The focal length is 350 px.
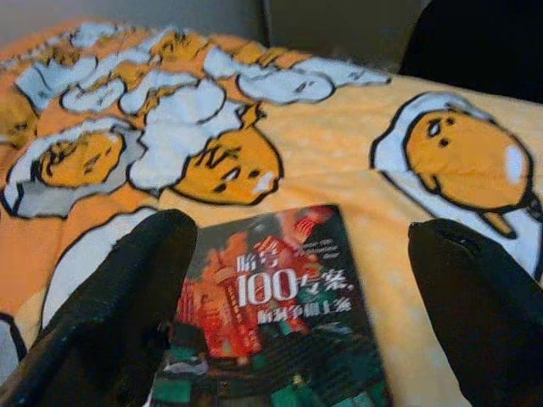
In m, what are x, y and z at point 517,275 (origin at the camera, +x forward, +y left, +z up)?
(0.069, -0.048, -0.014)

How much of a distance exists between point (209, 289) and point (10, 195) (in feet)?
0.94

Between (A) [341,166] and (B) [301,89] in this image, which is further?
(B) [301,89]

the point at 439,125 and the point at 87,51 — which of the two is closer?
the point at 439,125

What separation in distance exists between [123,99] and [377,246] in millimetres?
436

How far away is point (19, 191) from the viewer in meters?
0.39

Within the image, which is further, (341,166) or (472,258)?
(341,166)

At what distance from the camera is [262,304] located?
0.24m

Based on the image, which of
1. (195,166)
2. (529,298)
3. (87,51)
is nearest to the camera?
(529,298)

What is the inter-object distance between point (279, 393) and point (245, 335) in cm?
4.2

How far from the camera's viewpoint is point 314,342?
0.22 m

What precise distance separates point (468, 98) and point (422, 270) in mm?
363

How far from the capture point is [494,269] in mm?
70

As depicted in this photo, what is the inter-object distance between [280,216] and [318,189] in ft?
0.16

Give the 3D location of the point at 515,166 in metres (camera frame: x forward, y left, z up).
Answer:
(0.300, -0.210, 0.034)

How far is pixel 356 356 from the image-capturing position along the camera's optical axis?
20.9 centimetres

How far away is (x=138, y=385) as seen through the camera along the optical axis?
0.07 meters

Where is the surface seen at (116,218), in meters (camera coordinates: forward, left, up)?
(0.326, 0.150, -0.012)

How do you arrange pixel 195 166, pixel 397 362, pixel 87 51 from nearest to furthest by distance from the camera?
pixel 397 362
pixel 195 166
pixel 87 51

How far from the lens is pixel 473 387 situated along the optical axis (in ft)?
0.24

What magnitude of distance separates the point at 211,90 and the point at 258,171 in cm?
19.7

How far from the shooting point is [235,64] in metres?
0.53

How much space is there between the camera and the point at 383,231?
0.27 m
